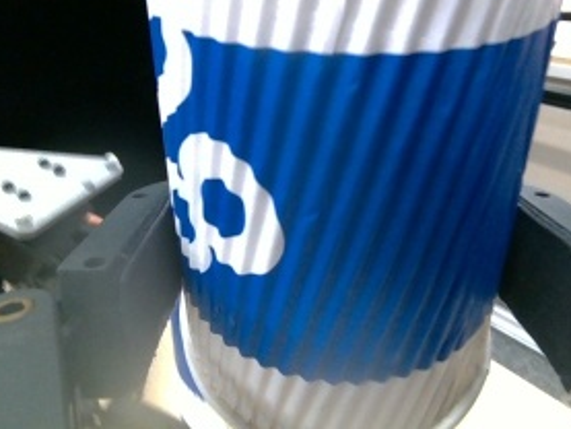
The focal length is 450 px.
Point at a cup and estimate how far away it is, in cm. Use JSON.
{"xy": [351, 48], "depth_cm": 5.0}
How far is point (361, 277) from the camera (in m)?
0.062
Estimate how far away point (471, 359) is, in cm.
7.9
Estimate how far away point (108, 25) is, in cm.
99.6
